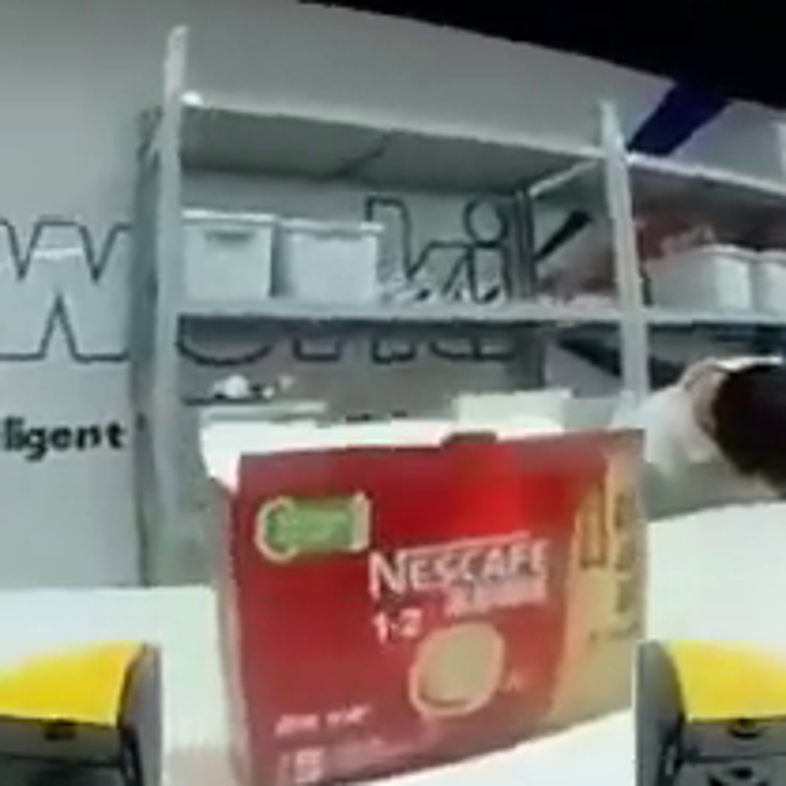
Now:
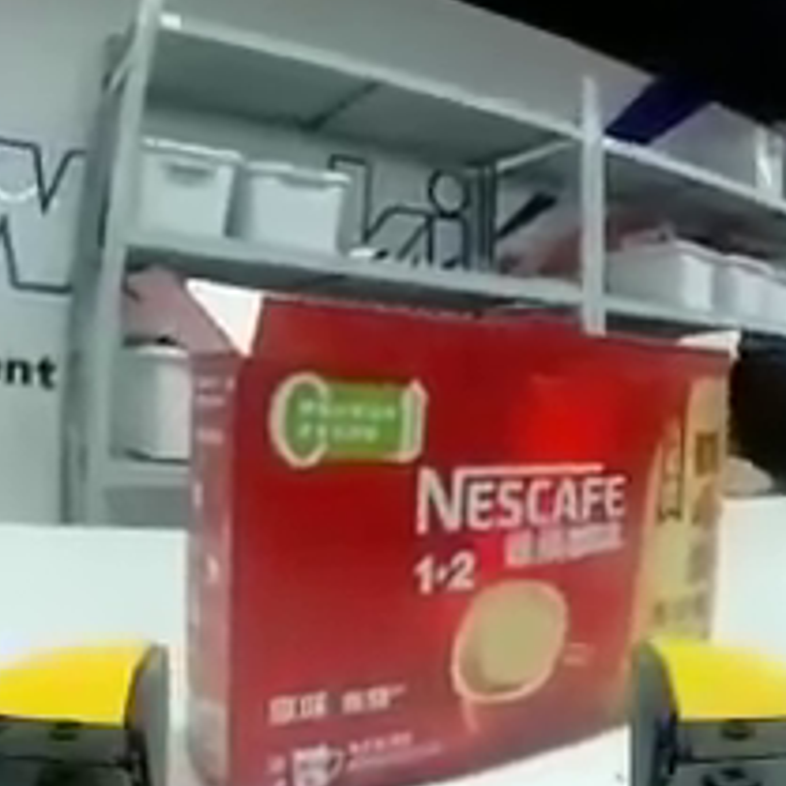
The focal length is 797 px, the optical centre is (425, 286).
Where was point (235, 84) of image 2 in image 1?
[266, 145]
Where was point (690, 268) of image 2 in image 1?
[726, 271]
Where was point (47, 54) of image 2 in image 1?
[83, 127]
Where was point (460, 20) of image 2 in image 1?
[478, 53]
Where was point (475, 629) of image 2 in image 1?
[427, 663]
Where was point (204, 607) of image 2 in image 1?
[228, 658]
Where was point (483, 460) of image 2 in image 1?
[421, 542]
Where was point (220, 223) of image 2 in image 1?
[264, 283]
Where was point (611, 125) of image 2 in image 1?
[633, 140]
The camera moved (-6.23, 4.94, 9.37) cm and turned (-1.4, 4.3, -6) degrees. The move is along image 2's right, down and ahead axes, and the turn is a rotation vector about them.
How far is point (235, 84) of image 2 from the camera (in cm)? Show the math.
Same point in image 1: (266, 145)
Lens distortion: too large to triangulate
Estimated depth ≈ 223.4 cm
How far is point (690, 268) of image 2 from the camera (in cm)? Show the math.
Same point in image 1: (726, 271)
Lens distortion: too large to triangulate
Estimated depth ≈ 288.4 cm
